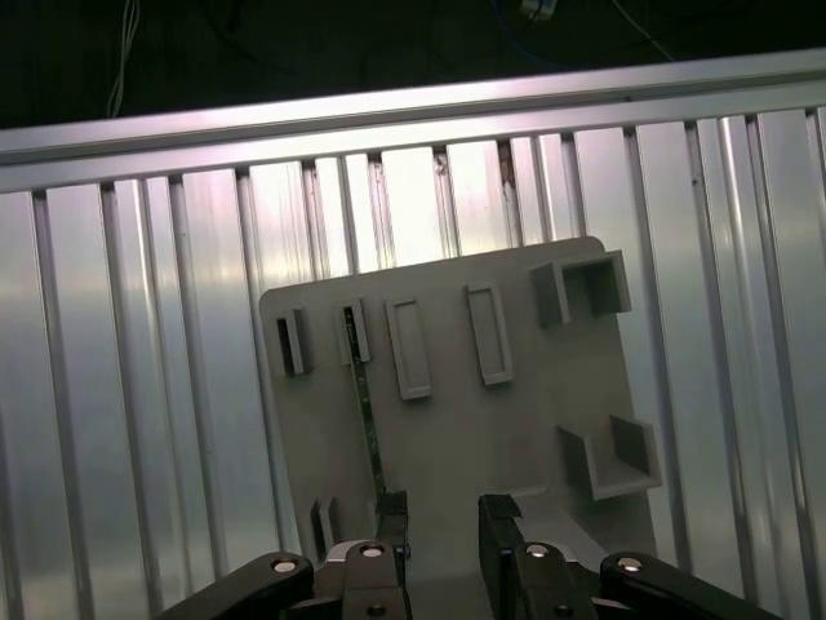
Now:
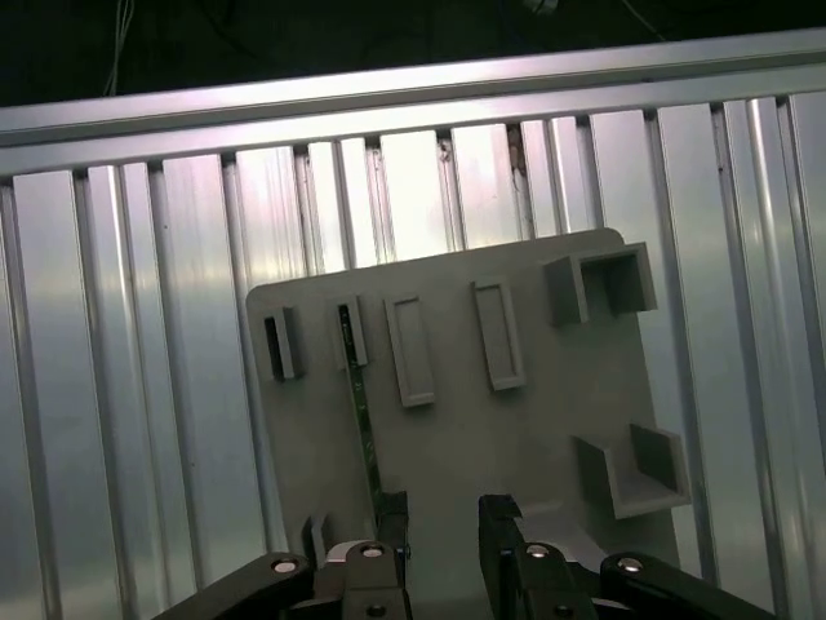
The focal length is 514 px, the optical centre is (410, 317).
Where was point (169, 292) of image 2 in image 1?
[188, 295]
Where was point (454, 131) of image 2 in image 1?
[450, 147]
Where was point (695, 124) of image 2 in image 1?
[670, 140]
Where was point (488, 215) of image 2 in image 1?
[480, 223]
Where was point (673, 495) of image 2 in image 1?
[647, 478]
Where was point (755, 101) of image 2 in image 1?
[726, 119]
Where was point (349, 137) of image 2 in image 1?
[352, 153]
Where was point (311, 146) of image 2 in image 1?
[318, 161]
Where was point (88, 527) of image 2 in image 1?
[115, 510]
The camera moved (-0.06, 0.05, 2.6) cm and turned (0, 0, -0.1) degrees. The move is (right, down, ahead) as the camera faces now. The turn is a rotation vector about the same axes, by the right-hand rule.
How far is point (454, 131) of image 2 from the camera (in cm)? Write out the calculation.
Match in image 1: (450, 147)
Lens distortion: small
Corrected for the turn = (450, 147) rotated by (0, 0, 0.1) degrees = (450, 147)
Disparity in y = 147 − 131 = 16 px
Pixels from centre = 147 − 317 = -170 px
Depth = (focal length × move down − pixels from centre × move ahead) ÷ disparity = (514 × 0.05 − (-170) × 2.6) ÷ 16 = (25.7 − (-442)) ÷ 16 = 467.7 ÷ 16 = 29.2 cm
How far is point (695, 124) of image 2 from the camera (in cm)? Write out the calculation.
Match in image 1: (670, 140)
Lens distortion: small
Corrected for the turn = (670, 140) rotated by (0, 0, 0.1) degrees = (670, 140)
Disparity in x = 670 − 695 = -25 px
Pixels from centre = 670 − 410 = 260 px
Depth = (focal length × move right − pixels from centre × move ahead) ÷ disparity = (514 × (-0.06) − 260 × 2.6) ÷ (-25) = (-30.84 − 676) ÷ (-25) = -706.84 ÷ (-25) = 28.3 cm
